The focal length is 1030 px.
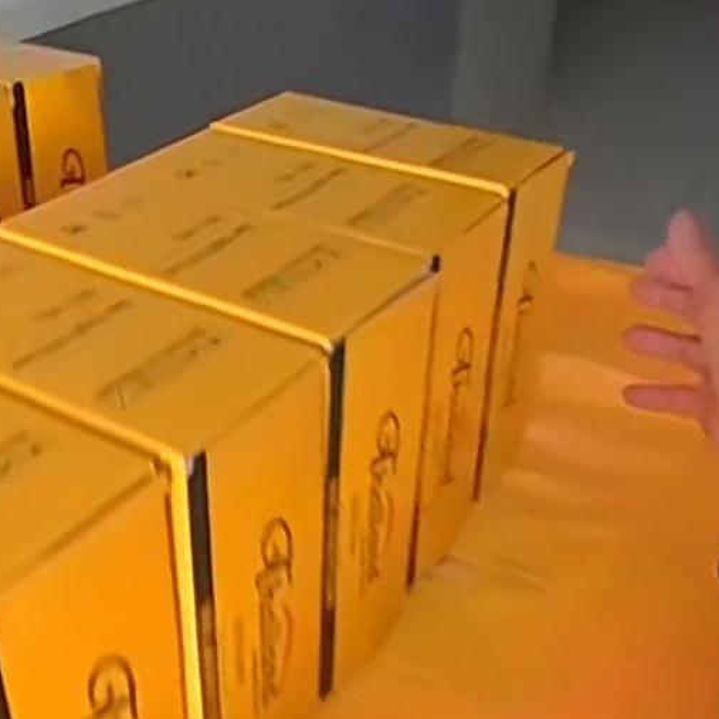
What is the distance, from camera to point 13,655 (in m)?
0.274

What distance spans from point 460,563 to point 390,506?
106mm

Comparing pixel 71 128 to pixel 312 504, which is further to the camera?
pixel 71 128

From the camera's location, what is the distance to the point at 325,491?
0.405m

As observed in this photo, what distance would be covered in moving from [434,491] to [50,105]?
0.368 m

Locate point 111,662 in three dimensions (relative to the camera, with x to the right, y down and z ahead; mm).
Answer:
(-78, 95, 320)

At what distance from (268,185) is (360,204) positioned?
5.1 cm

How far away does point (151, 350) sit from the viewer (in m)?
0.365

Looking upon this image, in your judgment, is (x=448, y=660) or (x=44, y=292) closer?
(x=44, y=292)

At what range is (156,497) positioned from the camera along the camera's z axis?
1.025 ft

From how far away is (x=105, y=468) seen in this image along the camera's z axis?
1.006 feet

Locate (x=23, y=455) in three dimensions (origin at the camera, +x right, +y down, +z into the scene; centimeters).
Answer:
(-10.2, 2.9, 31.1)

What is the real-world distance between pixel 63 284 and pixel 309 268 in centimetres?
9.9

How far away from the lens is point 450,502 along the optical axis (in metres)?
0.558

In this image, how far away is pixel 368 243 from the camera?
0.444m

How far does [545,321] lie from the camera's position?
0.784 metres

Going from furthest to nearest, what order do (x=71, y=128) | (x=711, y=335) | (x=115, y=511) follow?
(x=71, y=128) → (x=711, y=335) → (x=115, y=511)

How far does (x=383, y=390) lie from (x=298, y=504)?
0.063m

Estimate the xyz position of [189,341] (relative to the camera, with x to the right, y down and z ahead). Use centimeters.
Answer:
(-6.2, -0.7, 37.2)

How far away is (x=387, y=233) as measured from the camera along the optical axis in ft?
1.507

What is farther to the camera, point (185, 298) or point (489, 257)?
point (489, 257)

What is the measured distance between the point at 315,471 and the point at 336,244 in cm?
10.4

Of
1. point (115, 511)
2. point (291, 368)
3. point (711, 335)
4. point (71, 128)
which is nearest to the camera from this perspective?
point (115, 511)
